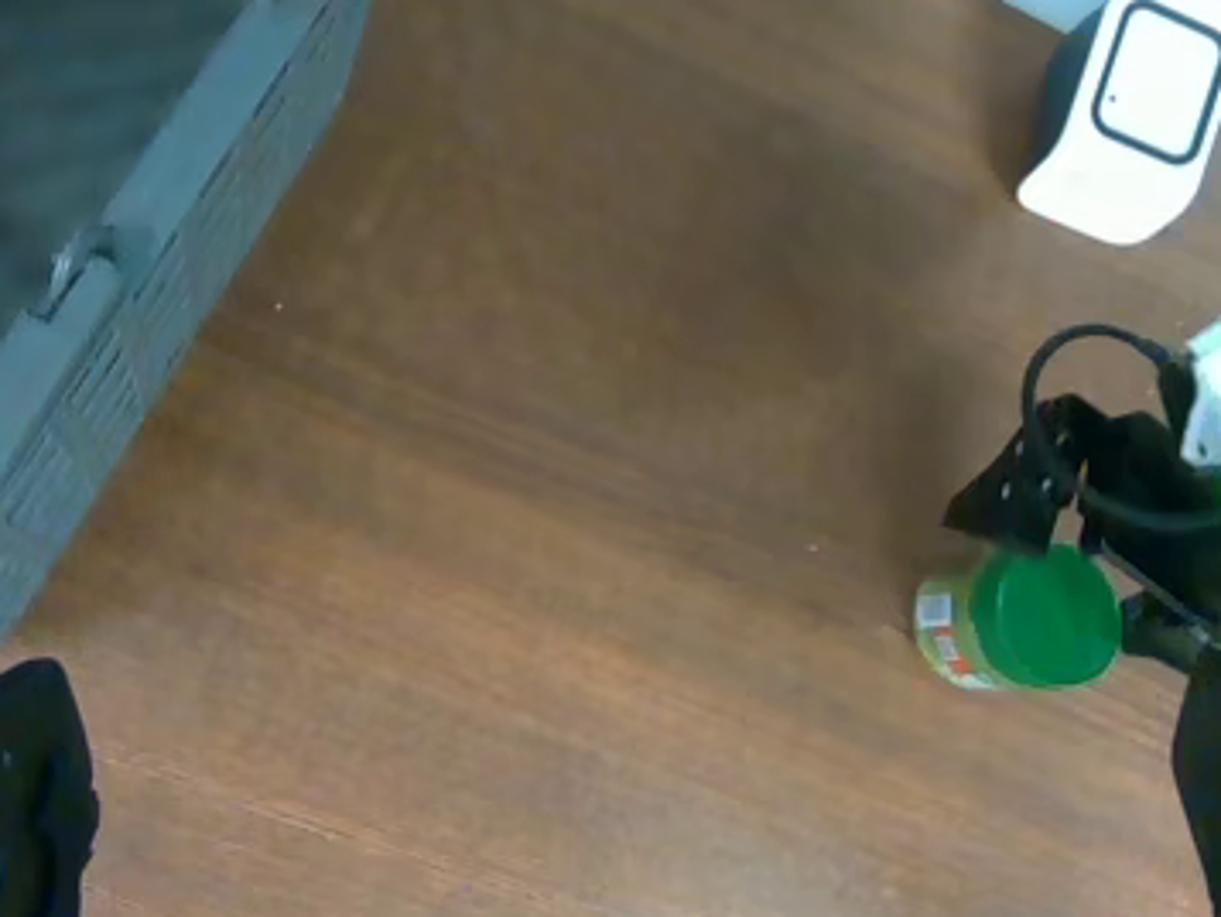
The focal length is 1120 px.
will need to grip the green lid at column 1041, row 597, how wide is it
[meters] Around 0.061 meters
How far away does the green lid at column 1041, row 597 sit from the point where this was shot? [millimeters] Around 463 millimeters
